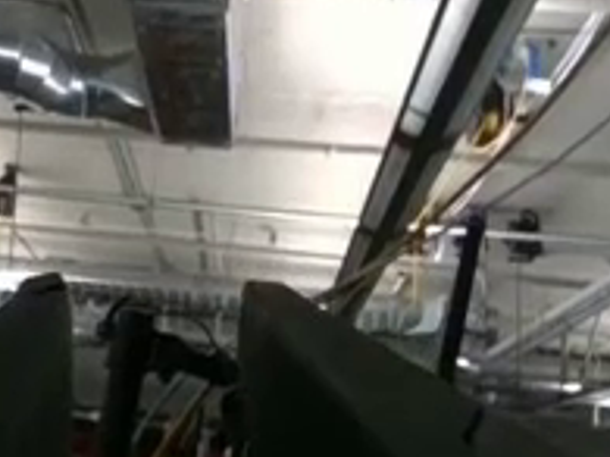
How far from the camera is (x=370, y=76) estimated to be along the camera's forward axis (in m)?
4.17

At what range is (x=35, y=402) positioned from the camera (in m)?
0.07

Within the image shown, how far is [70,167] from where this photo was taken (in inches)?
211.40

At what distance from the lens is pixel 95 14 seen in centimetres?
395.3

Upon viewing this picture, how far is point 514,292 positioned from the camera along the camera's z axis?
584.1 cm

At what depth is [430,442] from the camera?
0.07m

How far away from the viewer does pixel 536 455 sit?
0.07 m

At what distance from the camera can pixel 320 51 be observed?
3998 millimetres

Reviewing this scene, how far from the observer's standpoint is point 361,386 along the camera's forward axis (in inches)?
3.28
